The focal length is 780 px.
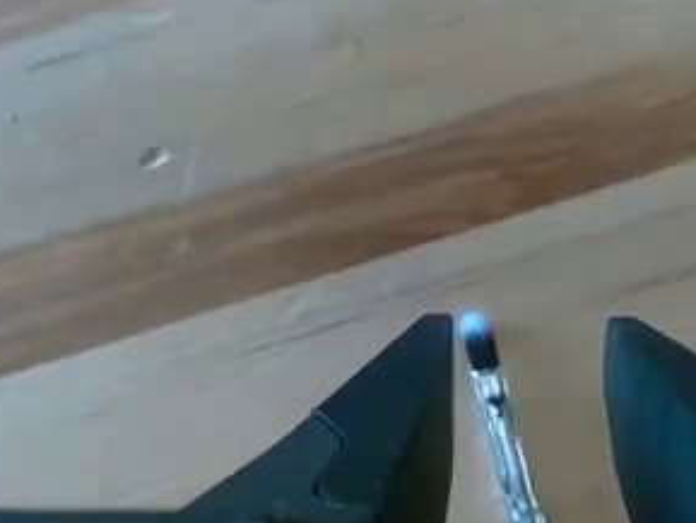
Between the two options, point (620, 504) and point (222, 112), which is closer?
point (222, 112)

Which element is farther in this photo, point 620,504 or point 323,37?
point 620,504

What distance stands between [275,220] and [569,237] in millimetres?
42

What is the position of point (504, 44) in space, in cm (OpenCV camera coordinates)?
(2.1, -2.9, 10.0)

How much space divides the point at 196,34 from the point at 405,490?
0.065 m

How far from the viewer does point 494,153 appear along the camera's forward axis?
0.106 m

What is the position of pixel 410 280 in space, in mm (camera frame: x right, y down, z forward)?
(9, 3, 114)

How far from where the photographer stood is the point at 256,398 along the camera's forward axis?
0.406ft

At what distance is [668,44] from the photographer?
98 mm

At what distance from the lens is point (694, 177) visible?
104mm

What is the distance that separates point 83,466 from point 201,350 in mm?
29

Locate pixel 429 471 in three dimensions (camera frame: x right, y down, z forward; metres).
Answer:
(0.009, 0.022, 0.082)

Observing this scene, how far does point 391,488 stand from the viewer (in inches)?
2.44

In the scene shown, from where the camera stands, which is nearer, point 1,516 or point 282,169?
point 1,516

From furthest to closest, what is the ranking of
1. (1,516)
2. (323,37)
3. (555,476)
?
1. (555,476)
2. (323,37)
3. (1,516)

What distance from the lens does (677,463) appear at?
76 mm

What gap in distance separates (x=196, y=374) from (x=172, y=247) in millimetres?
21

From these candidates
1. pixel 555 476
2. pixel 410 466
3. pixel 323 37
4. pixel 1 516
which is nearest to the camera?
pixel 1 516

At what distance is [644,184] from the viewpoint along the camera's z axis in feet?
0.346

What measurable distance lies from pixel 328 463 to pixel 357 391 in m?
0.015

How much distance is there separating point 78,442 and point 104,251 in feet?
0.108

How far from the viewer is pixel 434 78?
0.336ft

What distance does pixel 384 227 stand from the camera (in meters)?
0.111
